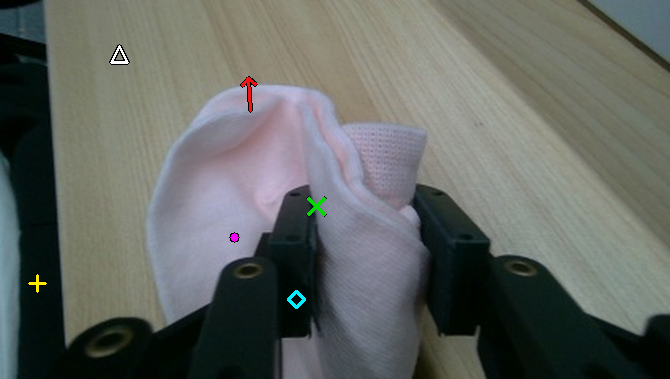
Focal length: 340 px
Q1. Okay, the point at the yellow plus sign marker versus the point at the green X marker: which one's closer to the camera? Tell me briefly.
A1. Should be the point at the green X marker.

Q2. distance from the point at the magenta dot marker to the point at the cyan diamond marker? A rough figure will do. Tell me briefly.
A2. Straight line: 3 centimeters.

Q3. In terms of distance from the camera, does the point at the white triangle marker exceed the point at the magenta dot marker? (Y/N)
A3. Y

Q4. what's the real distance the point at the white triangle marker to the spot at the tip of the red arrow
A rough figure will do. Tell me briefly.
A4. 7 centimeters or so.

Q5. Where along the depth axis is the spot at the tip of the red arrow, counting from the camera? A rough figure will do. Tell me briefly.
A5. 15 centimeters.

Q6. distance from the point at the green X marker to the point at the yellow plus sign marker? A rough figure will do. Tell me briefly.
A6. Estimated: 13 centimeters.

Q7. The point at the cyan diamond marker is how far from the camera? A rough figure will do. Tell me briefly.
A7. I'd estimate 7 centimeters.

